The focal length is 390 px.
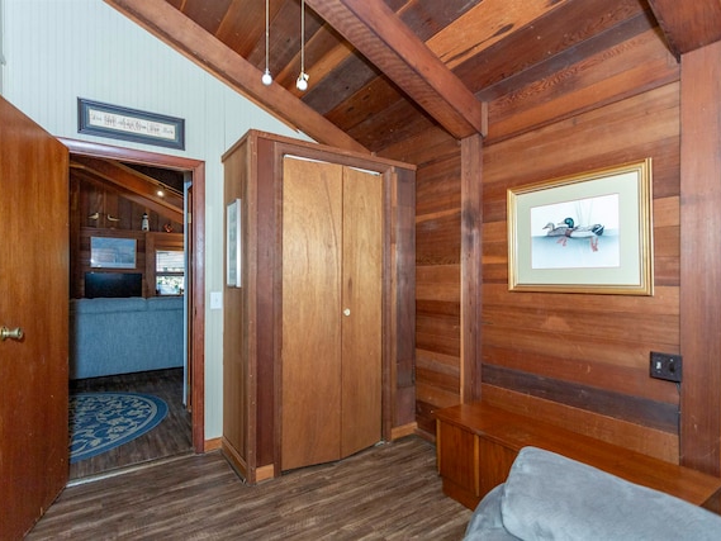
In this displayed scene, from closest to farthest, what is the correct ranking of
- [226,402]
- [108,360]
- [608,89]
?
[608,89] < [226,402] < [108,360]

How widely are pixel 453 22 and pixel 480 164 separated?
0.84 m

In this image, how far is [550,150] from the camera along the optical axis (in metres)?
2.16

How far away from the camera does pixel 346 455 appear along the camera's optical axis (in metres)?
2.79

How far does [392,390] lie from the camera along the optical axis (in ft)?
9.92

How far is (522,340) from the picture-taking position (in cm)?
230

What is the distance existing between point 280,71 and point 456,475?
3000 mm

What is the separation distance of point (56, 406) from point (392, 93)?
115 inches

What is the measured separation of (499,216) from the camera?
2.44m

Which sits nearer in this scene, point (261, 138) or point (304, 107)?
point (261, 138)

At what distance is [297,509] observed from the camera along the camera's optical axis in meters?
2.19

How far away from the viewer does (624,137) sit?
1.85 m

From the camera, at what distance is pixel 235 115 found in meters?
3.14

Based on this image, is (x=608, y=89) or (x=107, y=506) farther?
(x=107, y=506)

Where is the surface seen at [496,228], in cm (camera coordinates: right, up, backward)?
(86, 26, -246)

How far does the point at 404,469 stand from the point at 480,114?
2398 millimetres

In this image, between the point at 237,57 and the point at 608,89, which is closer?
the point at 608,89

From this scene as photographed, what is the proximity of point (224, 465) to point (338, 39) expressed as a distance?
9.68 ft

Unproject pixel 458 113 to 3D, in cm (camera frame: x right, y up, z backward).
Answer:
(62, 99, -246)

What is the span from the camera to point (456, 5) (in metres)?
2.06

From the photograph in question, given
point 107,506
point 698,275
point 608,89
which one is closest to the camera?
point 698,275

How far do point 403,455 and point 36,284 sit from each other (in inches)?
97.4

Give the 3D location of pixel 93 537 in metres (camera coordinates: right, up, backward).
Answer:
(-1.33, -1.33, -1.98)
